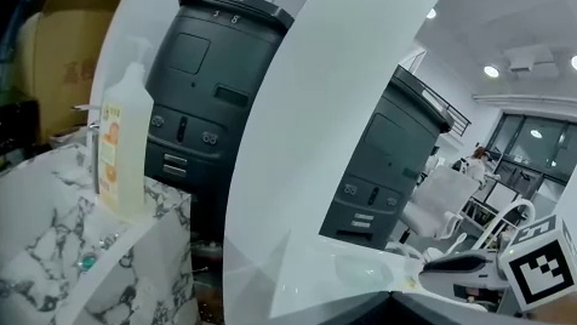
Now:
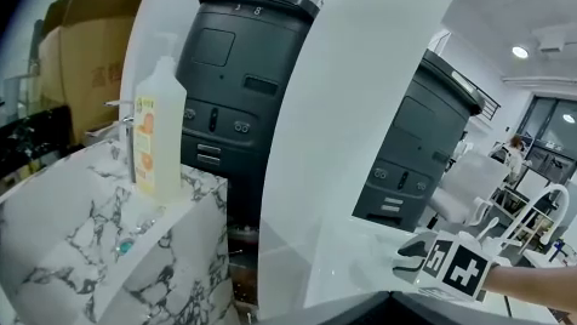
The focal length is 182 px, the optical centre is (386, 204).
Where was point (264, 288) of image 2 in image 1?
[230, 308]
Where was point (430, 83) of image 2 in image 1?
[401, 100]
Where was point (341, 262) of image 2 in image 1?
[306, 284]
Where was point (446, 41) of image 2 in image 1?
[421, 60]
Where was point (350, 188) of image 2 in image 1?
[318, 204]
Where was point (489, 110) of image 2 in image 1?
[460, 127]
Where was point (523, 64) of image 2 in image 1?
[493, 83]
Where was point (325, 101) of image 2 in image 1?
[291, 118]
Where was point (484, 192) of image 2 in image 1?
[454, 205]
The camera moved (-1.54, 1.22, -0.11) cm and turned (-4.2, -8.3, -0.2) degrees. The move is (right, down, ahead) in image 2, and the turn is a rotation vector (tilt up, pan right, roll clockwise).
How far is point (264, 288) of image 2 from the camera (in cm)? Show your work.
Same point in image 1: (230, 308)
Lens distortion: too large to triangulate
Estimated depth ≈ 50.7 cm
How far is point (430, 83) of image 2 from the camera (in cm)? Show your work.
Same point in image 1: (401, 100)
Lens distortion: too large to triangulate
Estimated depth ≈ 59.6 cm
